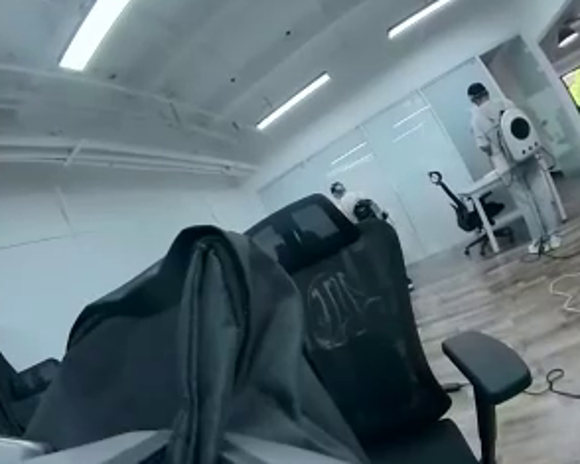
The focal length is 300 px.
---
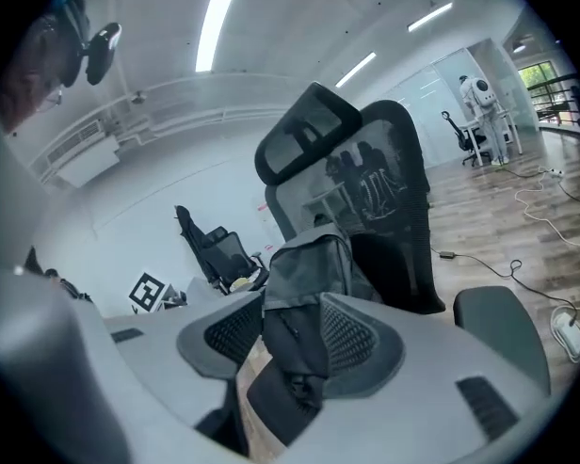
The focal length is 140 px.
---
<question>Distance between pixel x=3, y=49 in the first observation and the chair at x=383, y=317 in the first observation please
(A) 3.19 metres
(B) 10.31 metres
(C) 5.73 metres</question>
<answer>(A) 3.19 metres</answer>
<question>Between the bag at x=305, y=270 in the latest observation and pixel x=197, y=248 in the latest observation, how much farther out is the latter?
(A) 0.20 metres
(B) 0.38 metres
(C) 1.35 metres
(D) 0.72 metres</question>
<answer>(C) 1.35 metres</answer>
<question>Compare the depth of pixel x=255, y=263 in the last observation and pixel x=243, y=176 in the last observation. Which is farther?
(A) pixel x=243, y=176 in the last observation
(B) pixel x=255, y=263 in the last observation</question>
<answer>(A) pixel x=243, y=176 in the last observation</answer>
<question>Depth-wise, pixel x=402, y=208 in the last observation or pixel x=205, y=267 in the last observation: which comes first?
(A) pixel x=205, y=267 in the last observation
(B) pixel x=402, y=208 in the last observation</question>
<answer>(B) pixel x=402, y=208 in the last observation</answer>
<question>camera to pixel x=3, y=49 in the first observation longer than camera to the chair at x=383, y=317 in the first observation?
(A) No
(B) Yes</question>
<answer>(B) Yes</answer>
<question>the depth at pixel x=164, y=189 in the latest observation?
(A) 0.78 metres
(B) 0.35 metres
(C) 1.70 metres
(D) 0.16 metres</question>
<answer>(C) 1.70 metres</answer>
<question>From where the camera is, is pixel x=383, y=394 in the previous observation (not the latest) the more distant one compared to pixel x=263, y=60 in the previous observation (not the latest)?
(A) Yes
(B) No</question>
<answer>(B) No</answer>
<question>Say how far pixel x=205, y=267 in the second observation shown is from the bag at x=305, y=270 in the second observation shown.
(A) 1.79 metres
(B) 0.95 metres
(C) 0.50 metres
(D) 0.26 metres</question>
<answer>(A) 1.79 metres</answer>
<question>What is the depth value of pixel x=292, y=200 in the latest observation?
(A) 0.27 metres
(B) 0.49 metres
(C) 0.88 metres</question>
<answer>(B) 0.49 metres</answer>
